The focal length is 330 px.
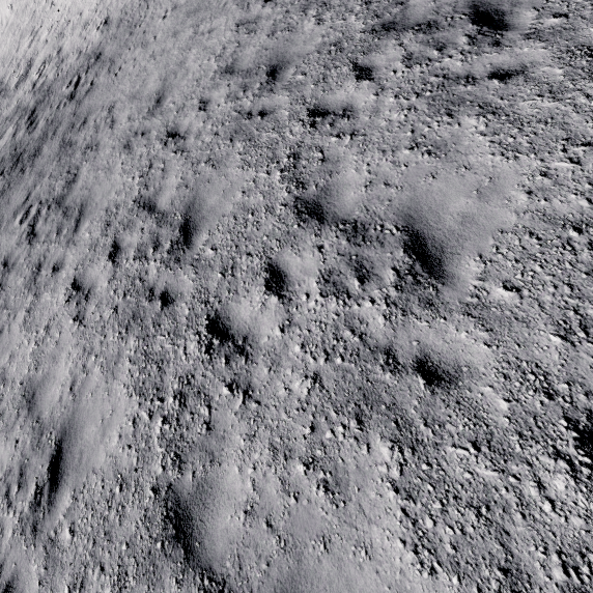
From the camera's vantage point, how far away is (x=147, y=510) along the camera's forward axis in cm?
393

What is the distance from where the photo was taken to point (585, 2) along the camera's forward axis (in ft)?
13.7

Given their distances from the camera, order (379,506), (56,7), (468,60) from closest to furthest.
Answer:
(379,506) < (468,60) < (56,7)

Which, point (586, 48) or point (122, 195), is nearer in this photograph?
point (586, 48)

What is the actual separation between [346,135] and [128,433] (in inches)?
212

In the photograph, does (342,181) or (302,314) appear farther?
(342,181)

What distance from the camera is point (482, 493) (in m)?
2.65

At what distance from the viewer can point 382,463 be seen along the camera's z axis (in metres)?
3.05

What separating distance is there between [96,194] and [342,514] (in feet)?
29.1

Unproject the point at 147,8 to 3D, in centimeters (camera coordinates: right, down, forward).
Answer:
(-645, -1251, 1406)

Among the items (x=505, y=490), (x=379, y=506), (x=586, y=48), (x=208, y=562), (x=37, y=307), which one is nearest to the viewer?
(x=505, y=490)

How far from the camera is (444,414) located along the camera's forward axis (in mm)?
2988

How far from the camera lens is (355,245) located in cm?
419

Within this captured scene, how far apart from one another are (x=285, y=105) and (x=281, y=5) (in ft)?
14.5

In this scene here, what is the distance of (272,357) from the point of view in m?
4.03

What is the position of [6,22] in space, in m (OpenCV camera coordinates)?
(-34.58, -32.84, 39.02)

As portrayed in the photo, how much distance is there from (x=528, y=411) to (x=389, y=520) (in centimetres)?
147

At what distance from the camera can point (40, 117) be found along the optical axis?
14.6 metres

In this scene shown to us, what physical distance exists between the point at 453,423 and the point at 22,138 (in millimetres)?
19484

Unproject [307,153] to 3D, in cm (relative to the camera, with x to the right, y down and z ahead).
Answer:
(18, -236, 538)

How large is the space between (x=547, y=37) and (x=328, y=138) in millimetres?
3130

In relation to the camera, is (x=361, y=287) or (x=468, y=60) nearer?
(x=361, y=287)

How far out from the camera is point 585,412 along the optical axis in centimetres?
257
